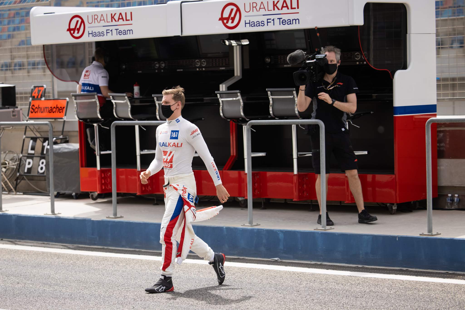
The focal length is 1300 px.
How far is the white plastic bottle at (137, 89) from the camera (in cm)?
1956.2
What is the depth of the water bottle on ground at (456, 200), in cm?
1535.9
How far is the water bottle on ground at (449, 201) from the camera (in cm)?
1546.9
